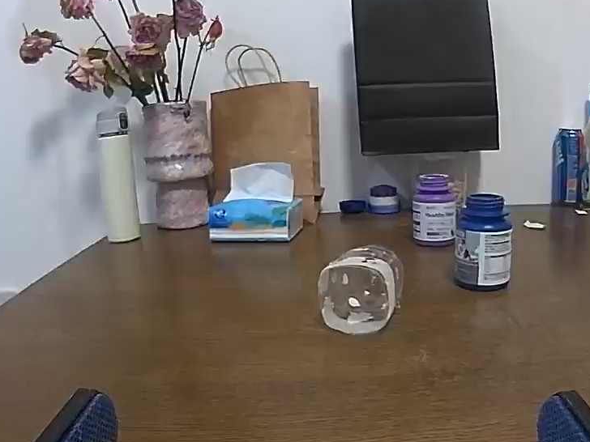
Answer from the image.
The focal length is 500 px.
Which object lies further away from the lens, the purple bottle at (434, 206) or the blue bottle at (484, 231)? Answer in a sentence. Depth comparison of the purple bottle at (434, 206) and the blue bottle at (484, 231): the farther is the purple bottle.
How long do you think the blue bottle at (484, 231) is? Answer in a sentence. In real life, the blue bottle at (484, 231) is about 10.3 cm long.
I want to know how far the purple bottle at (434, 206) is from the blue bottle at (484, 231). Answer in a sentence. As the crow flies, the purple bottle at (434, 206) to the blue bottle at (484, 231) is 19.5 cm.
